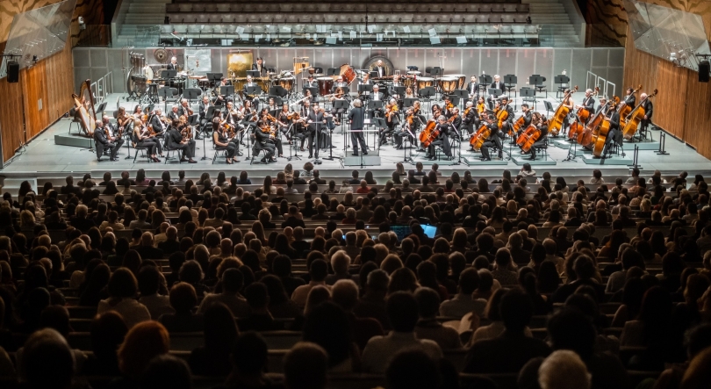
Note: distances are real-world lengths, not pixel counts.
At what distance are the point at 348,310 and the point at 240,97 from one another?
21029mm

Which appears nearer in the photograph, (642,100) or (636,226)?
(636,226)

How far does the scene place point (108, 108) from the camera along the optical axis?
27.7 metres

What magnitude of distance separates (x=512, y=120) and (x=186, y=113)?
26.9ft

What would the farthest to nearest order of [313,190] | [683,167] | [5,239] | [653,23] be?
[653,23] → [683,167] → [313,190] → [5,239]

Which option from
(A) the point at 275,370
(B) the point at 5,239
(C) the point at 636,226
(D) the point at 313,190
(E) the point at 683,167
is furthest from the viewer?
(E) the point at 683,167

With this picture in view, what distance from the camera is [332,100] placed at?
22.1m

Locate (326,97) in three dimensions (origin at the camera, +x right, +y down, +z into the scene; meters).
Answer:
(-0.83, -2.75, 24.38)

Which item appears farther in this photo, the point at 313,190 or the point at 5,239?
the point at 313,190

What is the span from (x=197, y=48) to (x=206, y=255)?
73.7 feet

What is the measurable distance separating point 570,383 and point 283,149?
18983mm

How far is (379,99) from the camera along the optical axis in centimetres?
2266

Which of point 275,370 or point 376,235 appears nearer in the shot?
point 275,370

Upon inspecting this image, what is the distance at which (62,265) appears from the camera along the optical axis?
9.99 meters

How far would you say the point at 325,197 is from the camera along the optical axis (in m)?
14.1

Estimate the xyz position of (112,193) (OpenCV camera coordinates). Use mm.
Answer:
(-4315, -16, 15367)

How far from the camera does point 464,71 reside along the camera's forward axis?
31438 mm

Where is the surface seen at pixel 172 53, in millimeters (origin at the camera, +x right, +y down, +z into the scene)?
(-6422, -4959, 30328)

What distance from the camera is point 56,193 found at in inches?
573

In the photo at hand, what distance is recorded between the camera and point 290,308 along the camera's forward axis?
743 centimetres

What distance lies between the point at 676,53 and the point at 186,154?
13263 mm

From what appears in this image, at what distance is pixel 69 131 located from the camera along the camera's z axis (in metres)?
23.5

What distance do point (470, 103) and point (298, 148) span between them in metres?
4.67
